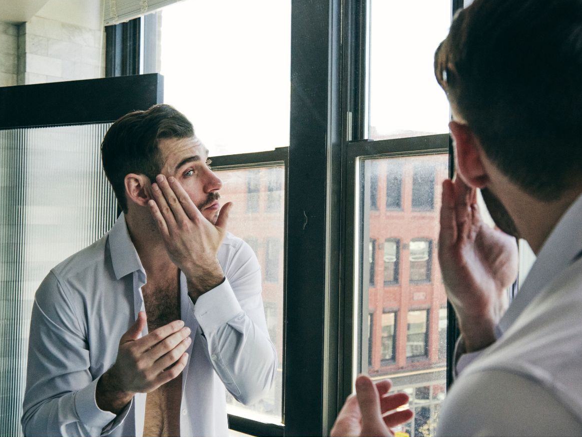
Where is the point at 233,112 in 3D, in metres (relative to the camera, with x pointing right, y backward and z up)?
(-0.18, -1.71, 0.34)

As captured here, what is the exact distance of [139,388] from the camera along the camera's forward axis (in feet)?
4.17

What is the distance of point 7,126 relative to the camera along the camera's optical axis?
1.82 m

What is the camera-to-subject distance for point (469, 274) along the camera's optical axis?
838 millimetres

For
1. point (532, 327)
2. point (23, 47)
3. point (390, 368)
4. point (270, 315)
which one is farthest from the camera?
point (23, 47)

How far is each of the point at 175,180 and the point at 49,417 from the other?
66 cm

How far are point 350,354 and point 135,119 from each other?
85 centimetres

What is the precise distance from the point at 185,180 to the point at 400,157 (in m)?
0.54

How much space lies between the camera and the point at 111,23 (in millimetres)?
2082

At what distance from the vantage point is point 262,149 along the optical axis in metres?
1.62

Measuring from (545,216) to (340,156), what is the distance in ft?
2.76

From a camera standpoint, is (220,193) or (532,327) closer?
(532,327)

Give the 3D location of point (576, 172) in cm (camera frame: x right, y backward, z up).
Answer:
(30, -56, 5)

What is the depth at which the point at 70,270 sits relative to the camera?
1.44m

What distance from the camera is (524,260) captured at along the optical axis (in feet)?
3.19

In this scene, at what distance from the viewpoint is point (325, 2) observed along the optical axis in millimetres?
1390

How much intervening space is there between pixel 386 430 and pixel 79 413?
0.93 meters

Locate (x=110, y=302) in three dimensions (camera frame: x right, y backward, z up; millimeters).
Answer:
(-469, -1395, -219)

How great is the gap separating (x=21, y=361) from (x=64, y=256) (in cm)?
41

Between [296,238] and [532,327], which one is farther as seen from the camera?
[296,238]

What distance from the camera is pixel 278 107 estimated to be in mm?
1594

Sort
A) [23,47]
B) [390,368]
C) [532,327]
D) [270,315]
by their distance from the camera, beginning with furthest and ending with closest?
[23,47]
[270,315]
[390,368]
[532,327]

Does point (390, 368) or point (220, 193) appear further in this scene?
point (220, 193)
